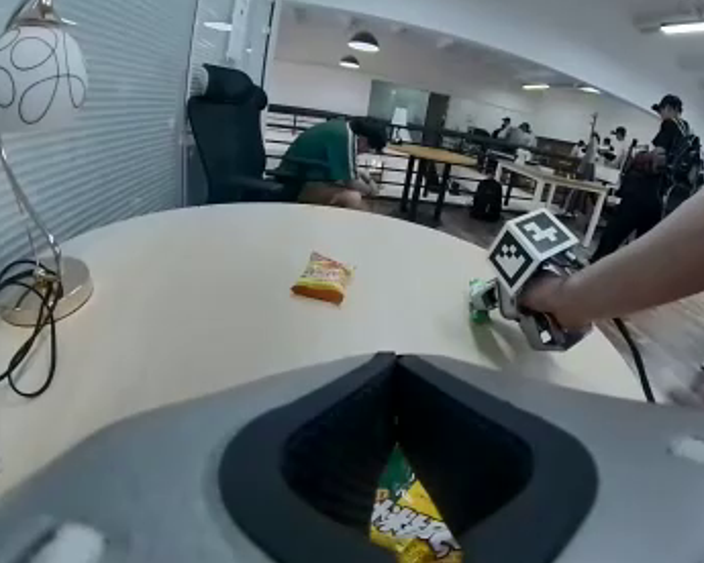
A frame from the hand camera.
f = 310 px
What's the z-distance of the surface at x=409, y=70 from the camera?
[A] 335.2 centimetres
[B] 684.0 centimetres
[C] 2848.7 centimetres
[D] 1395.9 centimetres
A

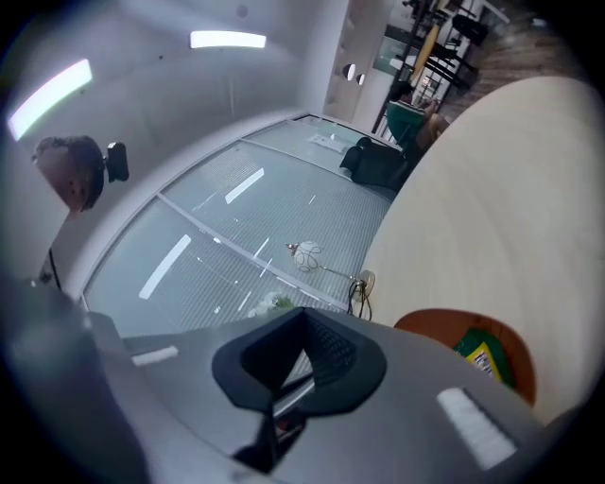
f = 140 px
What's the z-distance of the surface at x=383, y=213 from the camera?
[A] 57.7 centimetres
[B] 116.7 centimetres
B

